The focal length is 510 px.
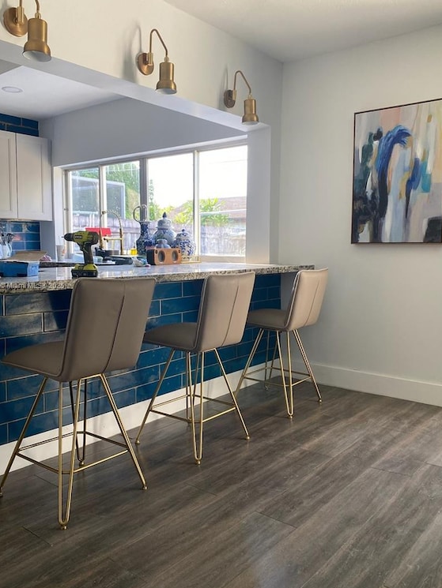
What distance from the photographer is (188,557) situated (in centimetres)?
181

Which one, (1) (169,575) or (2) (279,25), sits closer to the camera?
(1) (169,575)

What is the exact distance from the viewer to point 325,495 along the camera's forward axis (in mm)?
2269

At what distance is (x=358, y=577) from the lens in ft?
5.61

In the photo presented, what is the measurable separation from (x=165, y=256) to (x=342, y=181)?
148 centimetres

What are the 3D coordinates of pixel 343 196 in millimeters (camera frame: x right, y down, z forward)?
(930, -745, 3839)

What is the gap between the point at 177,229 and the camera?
4849 millimetres

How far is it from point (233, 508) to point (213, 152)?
10.8 ft

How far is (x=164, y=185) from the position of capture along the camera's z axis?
4.96 metres

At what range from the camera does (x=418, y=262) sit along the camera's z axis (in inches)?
139

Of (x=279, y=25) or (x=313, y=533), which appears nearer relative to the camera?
(x=313, y=533)

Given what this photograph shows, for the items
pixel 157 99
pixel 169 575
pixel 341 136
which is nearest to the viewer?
pixel 169 575

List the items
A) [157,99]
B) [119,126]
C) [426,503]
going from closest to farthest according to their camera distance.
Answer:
[426,503] → [157,99] → [119,126]

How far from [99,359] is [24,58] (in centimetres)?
154

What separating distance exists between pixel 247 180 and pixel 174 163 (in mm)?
1033

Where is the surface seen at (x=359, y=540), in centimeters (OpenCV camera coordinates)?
(52, 93, 193)

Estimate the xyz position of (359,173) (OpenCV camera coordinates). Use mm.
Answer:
(1014, -888, 3705)

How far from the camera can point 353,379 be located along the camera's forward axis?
3.90 metres

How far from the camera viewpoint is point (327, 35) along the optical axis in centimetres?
352

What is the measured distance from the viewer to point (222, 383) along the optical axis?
12.3ft

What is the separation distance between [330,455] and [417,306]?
4.65 feet

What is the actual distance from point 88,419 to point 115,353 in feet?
2.72
